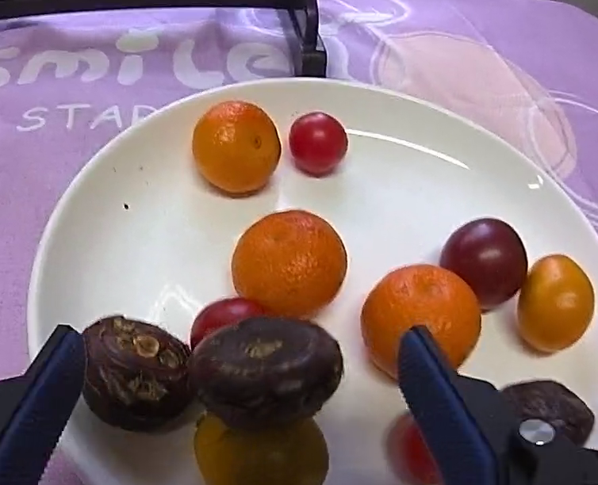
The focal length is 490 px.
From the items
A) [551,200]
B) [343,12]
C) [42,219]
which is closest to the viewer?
[42,219]

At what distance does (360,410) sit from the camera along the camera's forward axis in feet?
0.581

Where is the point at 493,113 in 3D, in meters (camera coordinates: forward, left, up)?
(0.317, -0.139, 0.088)

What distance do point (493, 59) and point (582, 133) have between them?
95 millimetres

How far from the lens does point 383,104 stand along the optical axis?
266 mm

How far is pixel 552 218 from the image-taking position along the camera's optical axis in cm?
23.5

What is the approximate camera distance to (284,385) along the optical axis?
11.6 centimetres

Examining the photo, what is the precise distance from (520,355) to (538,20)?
1.319ft

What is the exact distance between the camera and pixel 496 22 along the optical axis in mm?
408

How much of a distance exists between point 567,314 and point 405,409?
7.9 centimetres

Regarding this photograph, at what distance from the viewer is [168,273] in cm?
20.3

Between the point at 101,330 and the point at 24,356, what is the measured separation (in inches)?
2.07

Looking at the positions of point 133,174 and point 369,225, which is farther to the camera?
point 369,225

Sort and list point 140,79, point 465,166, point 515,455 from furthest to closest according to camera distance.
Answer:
point 140,79 → point 465,166 → point 515,455

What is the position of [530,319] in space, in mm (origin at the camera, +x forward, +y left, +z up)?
(189, -99, -34)

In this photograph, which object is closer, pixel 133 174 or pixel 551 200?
pixel 133 174

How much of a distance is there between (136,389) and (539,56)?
421 millimetres

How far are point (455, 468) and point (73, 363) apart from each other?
8.3 centimetres

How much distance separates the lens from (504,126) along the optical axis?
0.310 m

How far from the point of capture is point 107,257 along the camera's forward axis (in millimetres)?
195

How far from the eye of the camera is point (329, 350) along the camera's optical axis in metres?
0.126

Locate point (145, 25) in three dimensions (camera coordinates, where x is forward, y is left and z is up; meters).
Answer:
(0.332, 0.115, 0.165)
